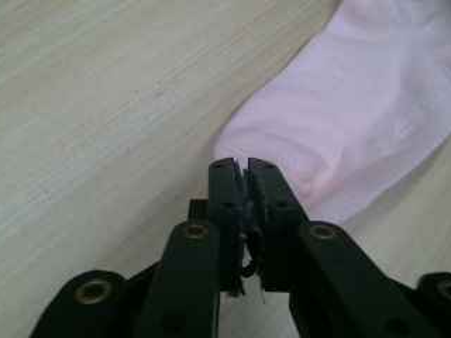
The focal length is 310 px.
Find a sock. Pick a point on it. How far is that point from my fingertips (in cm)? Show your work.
Where the fingertips would meet: at (242, 186), depth: about 11.2 cm
Sock: at (372, 90), depth: about 14.2 cm
Forward = object depth - fingertip depth = 14.2 - 11.2 = 3.0 cm
Right of the fingertips: about 6.4 cm
Down from the fingertips: about -4.3 cm
Distance = sqrt(forward^2 + right^2 + down^2) = sqrt(3.0^2 + 6.4^2 + (-4.3)^2) = 8.3 cm
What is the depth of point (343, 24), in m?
0.160
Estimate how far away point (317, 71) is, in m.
0.141
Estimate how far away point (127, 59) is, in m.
0.140
